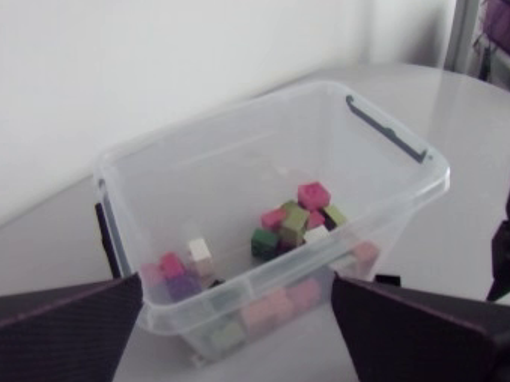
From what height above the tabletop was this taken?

~355 mm.

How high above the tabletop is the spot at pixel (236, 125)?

~161 mm.

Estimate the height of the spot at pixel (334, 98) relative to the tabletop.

~163 mm.

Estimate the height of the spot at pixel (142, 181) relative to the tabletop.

~139 mm.

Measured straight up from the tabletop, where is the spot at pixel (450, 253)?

~0 mm.

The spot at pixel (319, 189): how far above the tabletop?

~46 mm.

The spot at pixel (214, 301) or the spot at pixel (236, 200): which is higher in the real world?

The spot at pixel (214, 301).

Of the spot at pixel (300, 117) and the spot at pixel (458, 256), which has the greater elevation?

The spot at pixel (300, 117).

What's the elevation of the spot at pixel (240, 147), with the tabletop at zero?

~133 mm.

